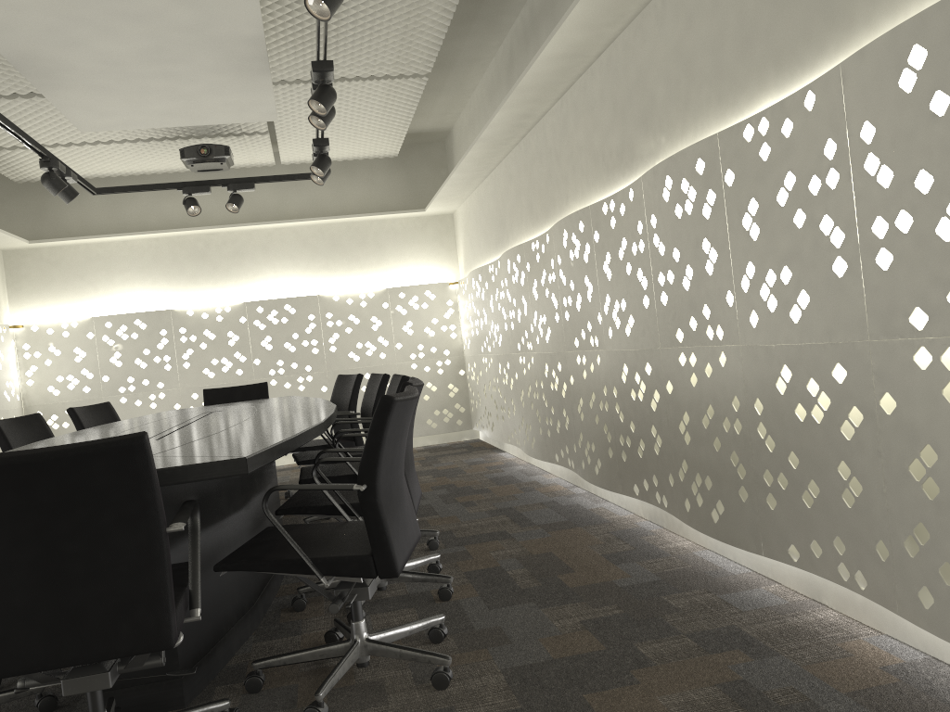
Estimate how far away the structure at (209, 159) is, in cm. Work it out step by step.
Edges: (179, 157), (232, 155)
Physical size ≈ 36.1 cm
Size in pixels = sqrt((232 - 179)^2 + (157 - 155)^2) = 53 px
Focal length ≈ 820 px
Distance from the camera = focal length * physical size / size in pixels = 820 * 36.1 / 53 = 558.5 cm
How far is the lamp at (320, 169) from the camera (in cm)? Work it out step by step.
Edges: (328, 154), (313, 182)
Physical size ≈ 18.4 cm
Size in pixels = sqrt((328 - 313)^2 + (182 - 154)^2) = 32 px
Distance from the camera = focal length * physical size / size in pixels = 820 * 18.4 / 32 = 471.5 cm
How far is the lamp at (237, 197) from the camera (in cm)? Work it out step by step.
Edges: (237, 183), (237, 213)
Physical size ≈ 19.5 cm
Size in pixels = 213 - 183 = 30 px
Distance from the camera = focal length * physical size / size in pixels = 820 * 19.5 / 30 = 533.0 cm
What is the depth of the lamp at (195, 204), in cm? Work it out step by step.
Edges: (195, 186), (195, 216)
Physical size ≈ 19.8 cm
Size in pixels = 216 - 186 = 30 px
Distance from the camera = focal length * physical size / size in pixels = 820 * 19.8 / 30 = 541.2 cm
